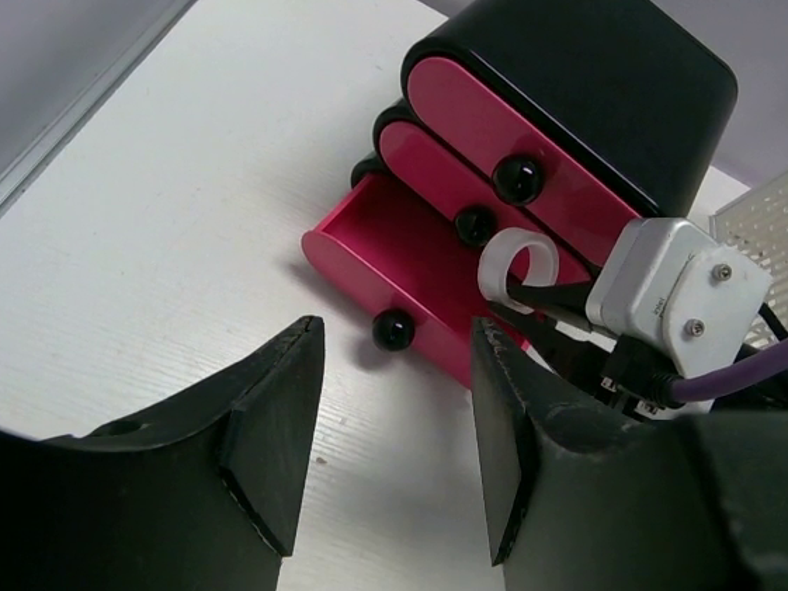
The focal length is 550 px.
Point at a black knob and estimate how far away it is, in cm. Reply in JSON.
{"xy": [517, 177], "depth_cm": 31.3}
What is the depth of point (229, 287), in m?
0.388
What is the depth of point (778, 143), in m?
0.648
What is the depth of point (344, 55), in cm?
53.3
